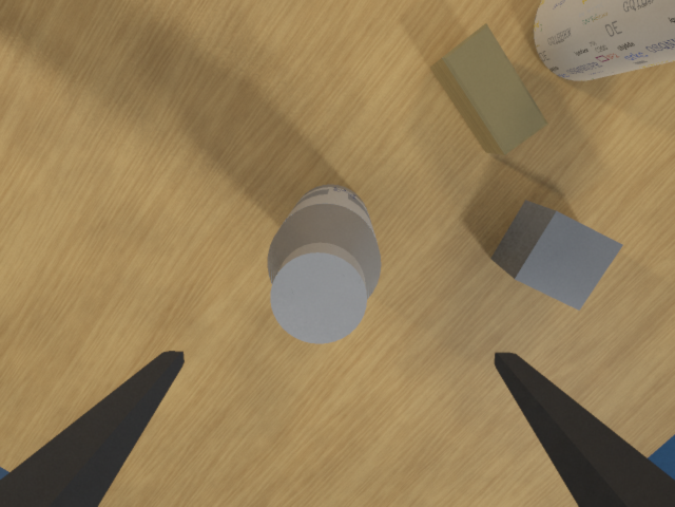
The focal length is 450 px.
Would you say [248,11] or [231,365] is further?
[231,365]

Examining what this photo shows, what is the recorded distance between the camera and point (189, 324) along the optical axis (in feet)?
0.905

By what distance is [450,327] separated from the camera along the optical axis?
274 millimetres

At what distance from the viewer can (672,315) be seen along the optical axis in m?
0.269

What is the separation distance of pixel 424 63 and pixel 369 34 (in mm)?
33

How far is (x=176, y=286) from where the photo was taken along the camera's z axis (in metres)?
0.270

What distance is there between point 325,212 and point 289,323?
47mm

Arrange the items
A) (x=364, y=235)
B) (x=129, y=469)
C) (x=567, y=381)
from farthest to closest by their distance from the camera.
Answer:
(x=129, y=469)
(x=567, y=381)
(x=364, y=235)

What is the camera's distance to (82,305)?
0.898ft

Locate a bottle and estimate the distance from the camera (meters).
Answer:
(321, 268), 0.136 meters

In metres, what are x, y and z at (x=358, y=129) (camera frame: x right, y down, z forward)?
(0.011, -0.068, 0.245)

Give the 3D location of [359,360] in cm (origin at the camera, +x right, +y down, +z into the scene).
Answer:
(1.4, 6.7, 28.0)

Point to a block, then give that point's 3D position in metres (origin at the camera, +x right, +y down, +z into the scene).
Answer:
(488, 93), at (0.070, -0.074, 0.208)

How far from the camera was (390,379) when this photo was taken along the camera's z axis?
0.930ft

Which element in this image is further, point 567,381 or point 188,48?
point 567,381

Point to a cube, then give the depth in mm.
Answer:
(555, 254), 221 mm

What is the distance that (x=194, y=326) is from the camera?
276 mm

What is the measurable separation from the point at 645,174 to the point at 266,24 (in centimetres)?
22.2

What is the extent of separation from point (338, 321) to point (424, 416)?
18.1cm

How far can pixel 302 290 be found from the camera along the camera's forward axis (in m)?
0.138
